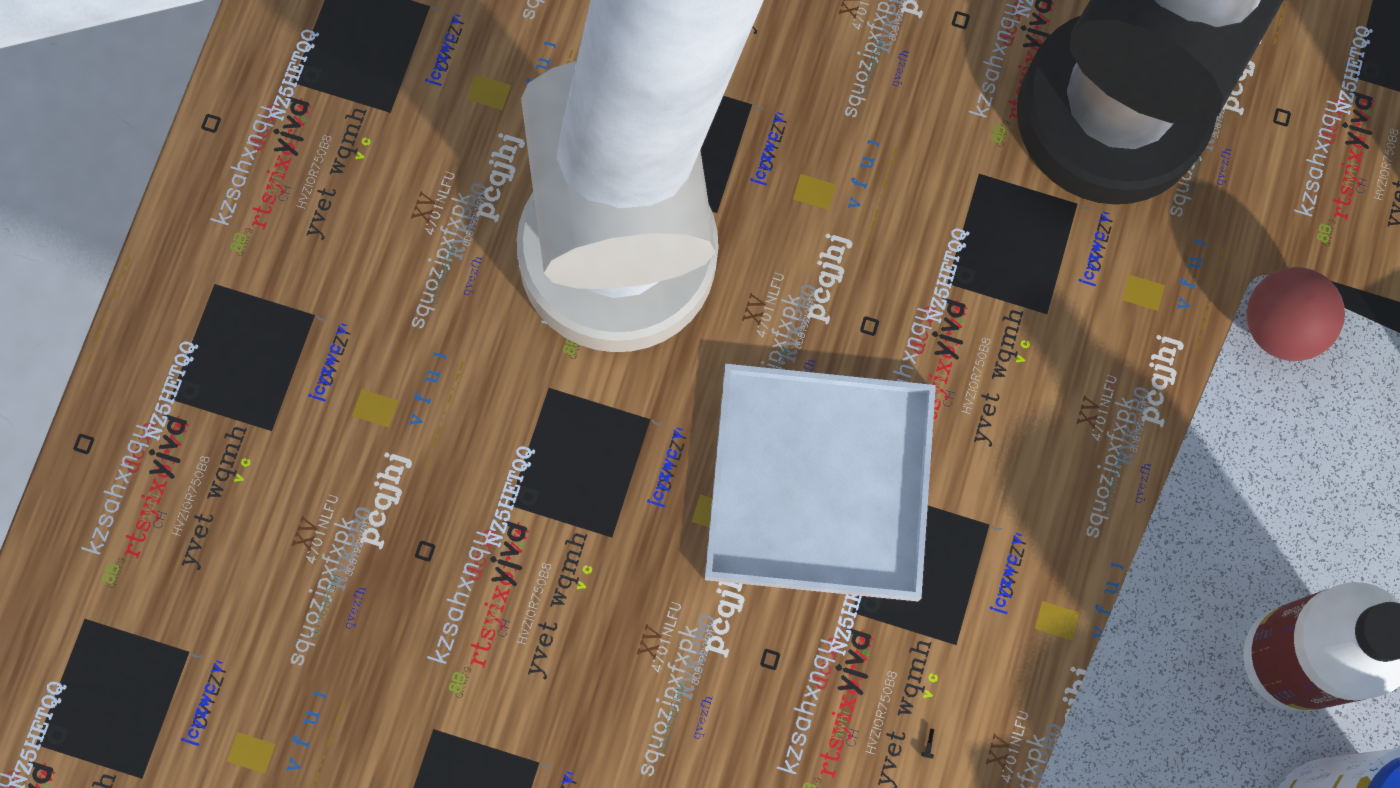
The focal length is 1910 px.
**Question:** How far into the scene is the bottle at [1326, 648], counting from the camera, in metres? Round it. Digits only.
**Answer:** 1.02

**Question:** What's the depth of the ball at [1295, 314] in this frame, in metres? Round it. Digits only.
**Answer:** 1.13

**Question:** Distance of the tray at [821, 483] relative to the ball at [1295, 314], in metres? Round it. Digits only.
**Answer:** 0.30

